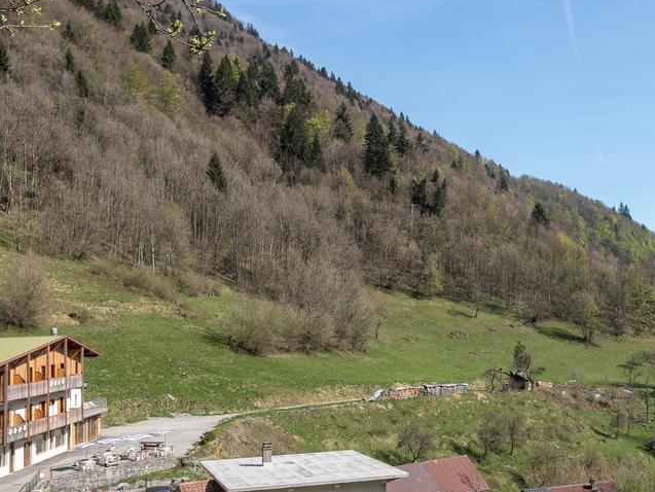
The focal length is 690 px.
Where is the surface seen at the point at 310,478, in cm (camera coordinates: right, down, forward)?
(-53, 852, 2569)

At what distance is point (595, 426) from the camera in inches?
2501

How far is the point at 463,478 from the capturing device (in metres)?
45.6

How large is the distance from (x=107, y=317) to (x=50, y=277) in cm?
953

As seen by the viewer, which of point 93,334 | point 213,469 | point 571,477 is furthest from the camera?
point 93,334

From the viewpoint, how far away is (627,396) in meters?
72.6

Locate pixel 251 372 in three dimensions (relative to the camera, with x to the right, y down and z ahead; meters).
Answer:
(-6.58, 11.57, 65.30)

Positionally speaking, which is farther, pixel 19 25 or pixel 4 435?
pixel 4 435

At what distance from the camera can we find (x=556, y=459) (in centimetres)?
5186

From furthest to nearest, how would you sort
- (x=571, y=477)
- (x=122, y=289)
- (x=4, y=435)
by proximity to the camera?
(x=122, y=289) > (x=571, y=477) > (x=4, y=435)

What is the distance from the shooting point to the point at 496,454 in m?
54.7

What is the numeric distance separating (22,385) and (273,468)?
22065 millimetres

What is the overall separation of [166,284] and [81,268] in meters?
8.95

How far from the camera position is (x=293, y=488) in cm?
2495

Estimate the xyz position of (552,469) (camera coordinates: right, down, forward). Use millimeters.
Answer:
(17362, 17319, 50890)

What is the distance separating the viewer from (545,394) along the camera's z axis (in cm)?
7015

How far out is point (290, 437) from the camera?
166 ft

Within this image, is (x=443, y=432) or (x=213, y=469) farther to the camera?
(x=443, y=432)

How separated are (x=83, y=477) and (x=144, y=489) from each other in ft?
14.5

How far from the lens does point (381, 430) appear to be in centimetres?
5496

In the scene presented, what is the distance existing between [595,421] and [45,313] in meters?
52.5

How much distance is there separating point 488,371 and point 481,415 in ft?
54.7

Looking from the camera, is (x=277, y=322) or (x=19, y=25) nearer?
(x=19, y=25)
